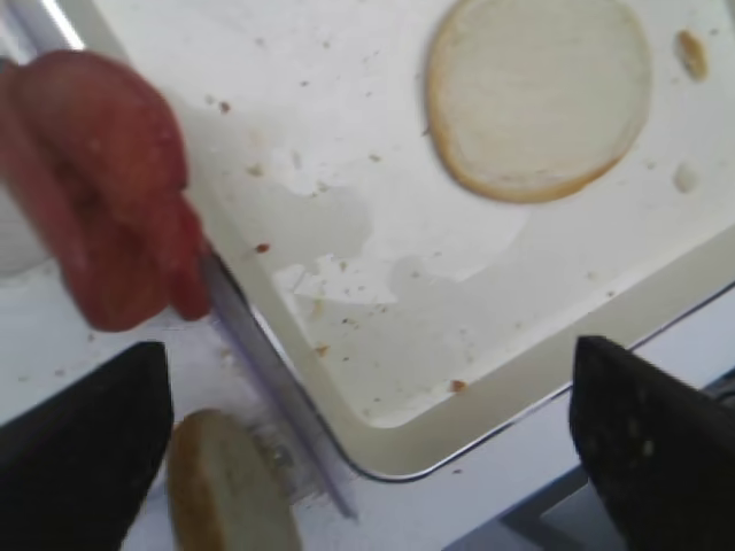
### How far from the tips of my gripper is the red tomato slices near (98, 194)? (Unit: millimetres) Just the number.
102

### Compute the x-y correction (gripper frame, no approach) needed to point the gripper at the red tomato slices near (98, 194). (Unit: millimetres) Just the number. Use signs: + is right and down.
-80, -24

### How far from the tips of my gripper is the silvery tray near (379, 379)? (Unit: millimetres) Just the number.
123

